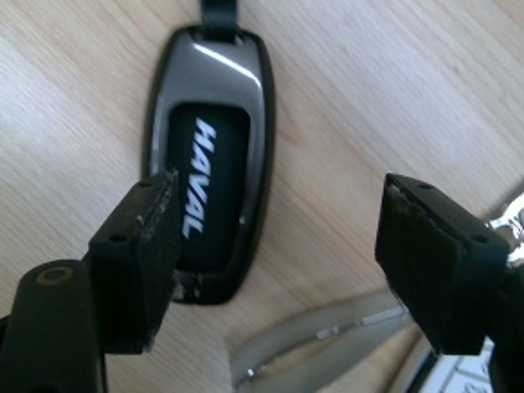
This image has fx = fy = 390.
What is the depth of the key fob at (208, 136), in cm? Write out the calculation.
Physical span ≈ 8.2 cm
Endpoints: (195, 301), (217, 42)
Span in the image = √((217 - 195)² + (301 - 42)²) = 260 px
Distance from the camera = focal length · physical span / span in the image = 390 · 8.2 / 260 = 12.3 cm
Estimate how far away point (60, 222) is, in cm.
13.5
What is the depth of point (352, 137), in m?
0.14
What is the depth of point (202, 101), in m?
0.12
